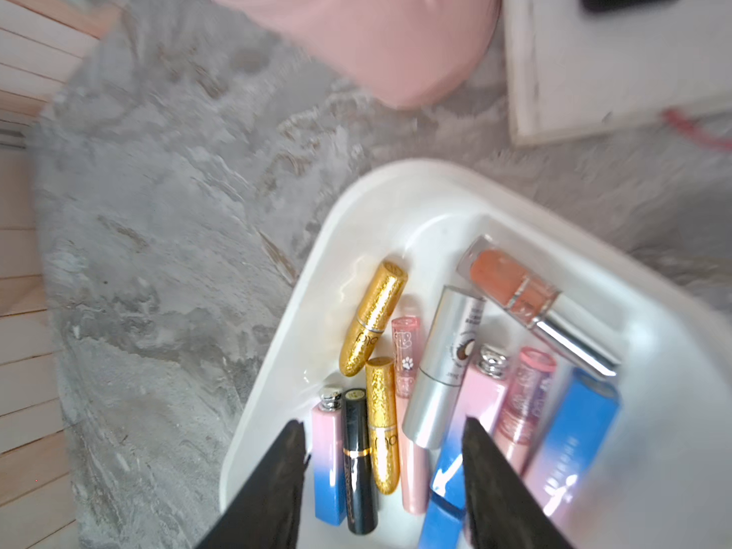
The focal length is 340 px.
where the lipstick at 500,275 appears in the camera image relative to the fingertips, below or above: Above
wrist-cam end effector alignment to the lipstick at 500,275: Right by 5.4cm, then up by 0.4cm
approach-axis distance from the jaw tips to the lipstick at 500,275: 7.9cm
